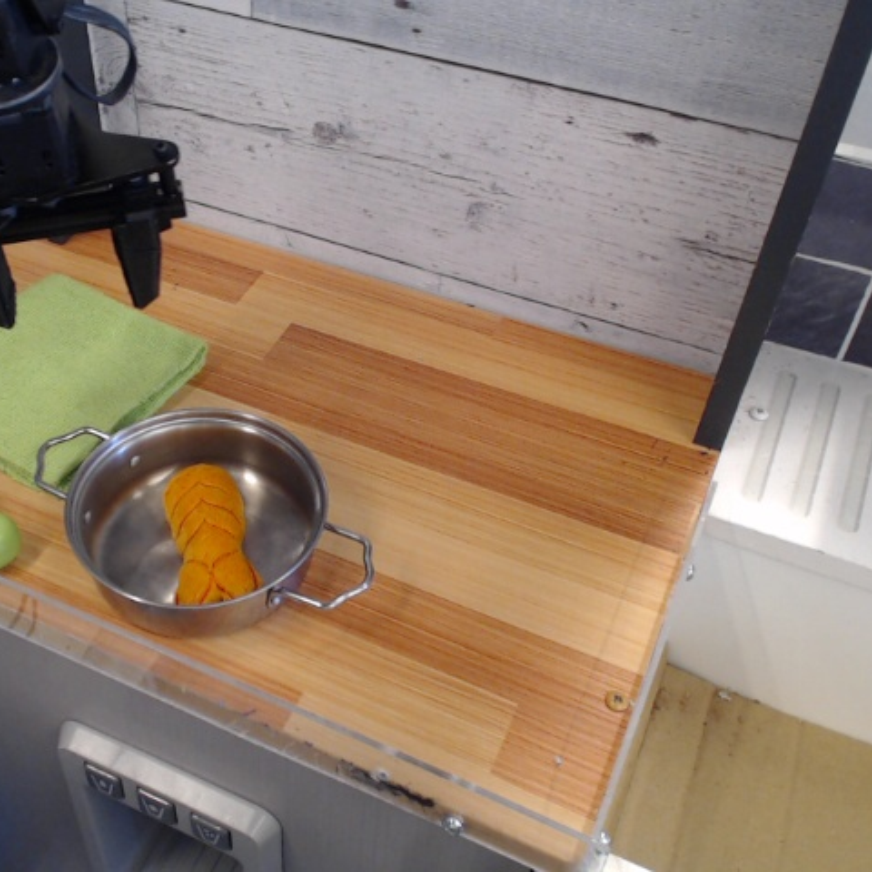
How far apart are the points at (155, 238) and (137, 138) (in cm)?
3.6
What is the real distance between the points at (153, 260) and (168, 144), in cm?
4.4
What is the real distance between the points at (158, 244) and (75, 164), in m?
0.041
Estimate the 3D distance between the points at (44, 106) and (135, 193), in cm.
5.1
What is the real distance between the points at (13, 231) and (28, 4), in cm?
9.2
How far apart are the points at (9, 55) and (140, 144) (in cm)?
6.7
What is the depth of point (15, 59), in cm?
33.7
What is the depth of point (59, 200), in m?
0.407
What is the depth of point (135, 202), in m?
0.398
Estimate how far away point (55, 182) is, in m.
0.381
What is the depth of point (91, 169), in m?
0.388
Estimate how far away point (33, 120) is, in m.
0.359
